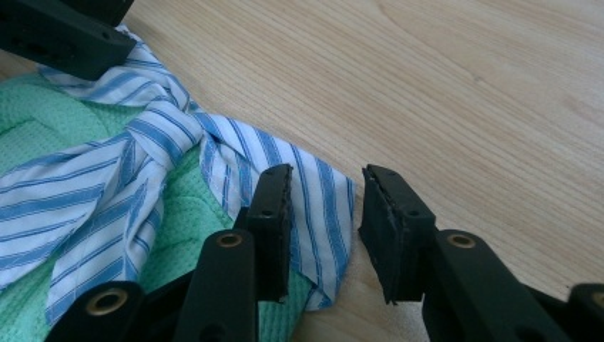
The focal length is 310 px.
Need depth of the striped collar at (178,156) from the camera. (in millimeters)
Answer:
108 mm.
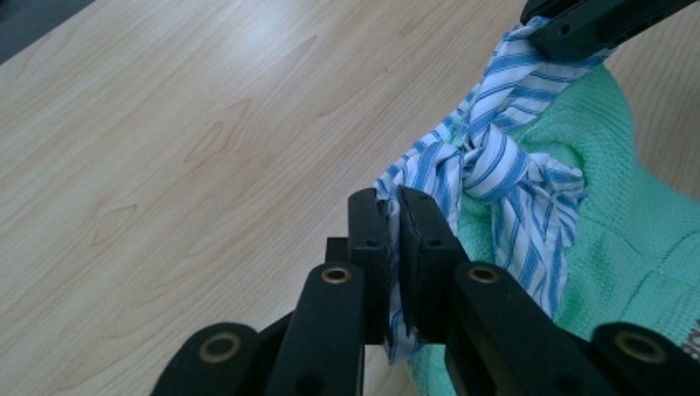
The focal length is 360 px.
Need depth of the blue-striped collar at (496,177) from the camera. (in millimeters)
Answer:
100 mm.
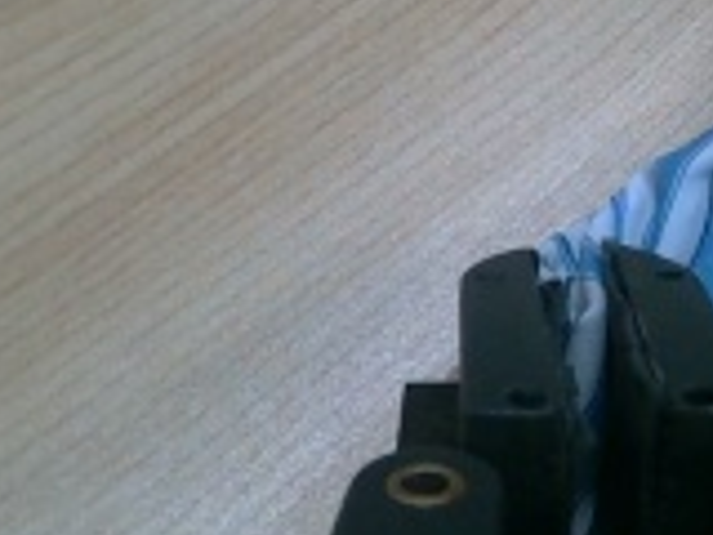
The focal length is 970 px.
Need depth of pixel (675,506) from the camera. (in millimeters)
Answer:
71 mm.
